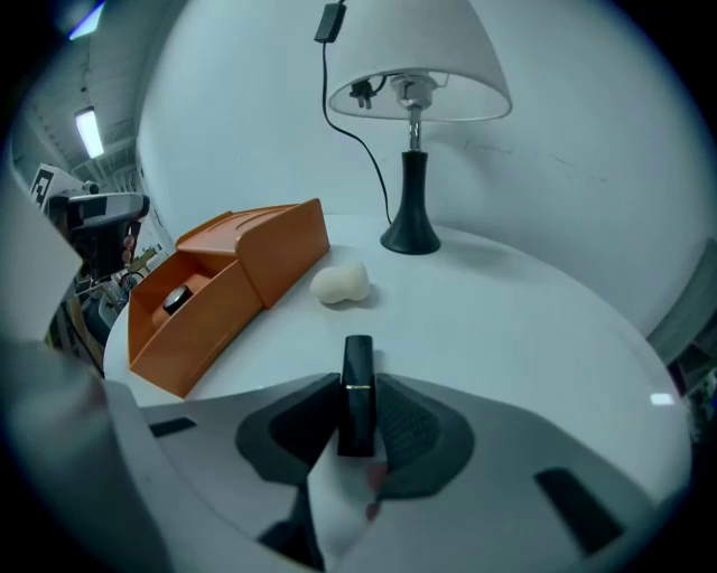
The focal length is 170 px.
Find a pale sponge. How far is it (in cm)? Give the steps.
Location: (340, 281)
Edges: (309, 288), (368, 278)
Span in pixels = √((368 − 309)² + (288 − 278)²) = 60 px
True span ≈ 5.8 cm
Distance from the camera = focal length × true span / span in pixels = 170 × 5.8 / 60 = 16.4 cm
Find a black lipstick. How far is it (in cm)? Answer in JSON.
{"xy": [355, 387], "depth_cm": 10.1}
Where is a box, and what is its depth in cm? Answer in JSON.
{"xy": [212, 290], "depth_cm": 11.4}
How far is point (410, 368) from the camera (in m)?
0.113
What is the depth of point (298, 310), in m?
0.168
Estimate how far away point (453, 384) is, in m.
0.100
